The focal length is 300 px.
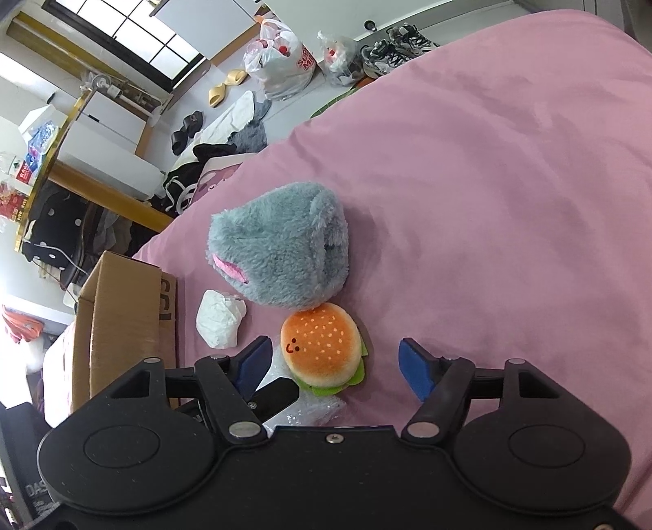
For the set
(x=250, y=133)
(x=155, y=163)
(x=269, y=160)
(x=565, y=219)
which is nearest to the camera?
(x=565, y=219)

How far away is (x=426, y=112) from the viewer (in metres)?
0.195

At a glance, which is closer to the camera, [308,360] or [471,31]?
[308,360]

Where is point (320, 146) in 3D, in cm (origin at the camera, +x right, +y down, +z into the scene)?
(-1.3, -10.6, 24.7)

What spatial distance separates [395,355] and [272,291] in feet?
0.255

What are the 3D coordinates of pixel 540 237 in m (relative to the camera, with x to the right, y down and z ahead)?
(0.109, -0.017, 0.134)

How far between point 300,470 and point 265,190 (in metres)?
0.253

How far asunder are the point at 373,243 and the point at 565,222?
119 millimetres

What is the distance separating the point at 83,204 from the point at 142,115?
1.634 m

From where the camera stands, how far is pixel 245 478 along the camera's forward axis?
0.043 m

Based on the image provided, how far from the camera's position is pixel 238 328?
240 mm

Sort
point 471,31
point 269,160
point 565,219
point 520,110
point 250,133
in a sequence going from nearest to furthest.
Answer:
point 565,219 < point 520,110 < point 269,160 < point 471,31 < point 250,133

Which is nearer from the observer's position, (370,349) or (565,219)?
(565,219)

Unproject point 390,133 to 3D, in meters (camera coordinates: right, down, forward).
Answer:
(0.041, -0.101, 0.209)

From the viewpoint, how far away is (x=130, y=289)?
0.819 feet

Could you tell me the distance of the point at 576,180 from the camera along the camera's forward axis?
0.126 metres

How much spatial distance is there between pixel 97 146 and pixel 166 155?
55.6 centimetres

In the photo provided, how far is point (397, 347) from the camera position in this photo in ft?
0.546

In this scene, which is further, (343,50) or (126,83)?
(126,83)

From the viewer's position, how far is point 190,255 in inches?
12.27

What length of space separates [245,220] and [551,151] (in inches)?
7.08

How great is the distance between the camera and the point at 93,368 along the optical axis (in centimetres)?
18.8

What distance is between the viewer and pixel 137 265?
0.871 feet
